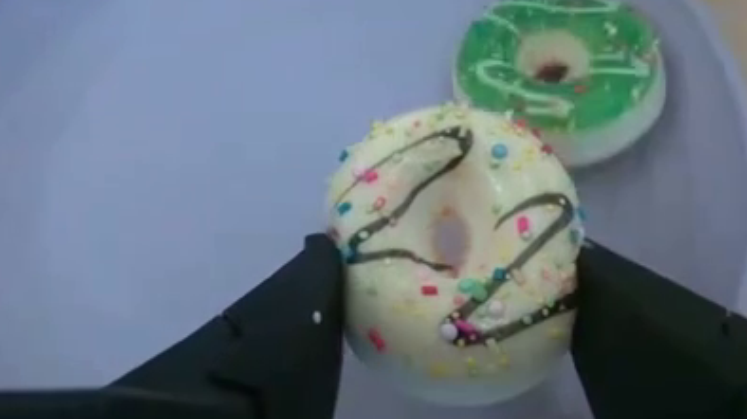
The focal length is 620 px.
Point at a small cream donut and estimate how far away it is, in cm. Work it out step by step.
Pixel: (454, 198)
Edge pixels: (435, 109), (485, 402)
Size in pixels = sqrt((485 - 435)^2 + (402 - 109)^2) = 297 px
True size: about 4.7 cm
Distance = focal length * true size / size in pixels = 620 * 4.7 / 297 = 9.8 cm
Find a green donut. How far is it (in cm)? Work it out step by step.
Pixel: (558, 61)
Edge pixels: (482, 13), (655, 119)
Size in pixels = sqrt((655 - 482)^2 + (119 - 13)^2) = 203 px
True size: about 4.8 cm
Distance = focal length * true size / size in pixels = 620 * 4.8 / 203 = 14.7 cm
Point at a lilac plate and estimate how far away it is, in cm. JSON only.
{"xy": [86, 188], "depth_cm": 14.7}
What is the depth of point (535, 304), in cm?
8.8
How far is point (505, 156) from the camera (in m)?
0.099
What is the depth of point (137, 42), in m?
0.168
